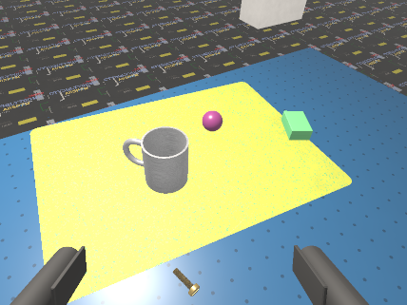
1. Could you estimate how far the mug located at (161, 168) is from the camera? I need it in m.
0.410m
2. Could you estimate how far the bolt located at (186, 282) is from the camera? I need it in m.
0.343m
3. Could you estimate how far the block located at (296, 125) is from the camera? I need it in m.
0.551m
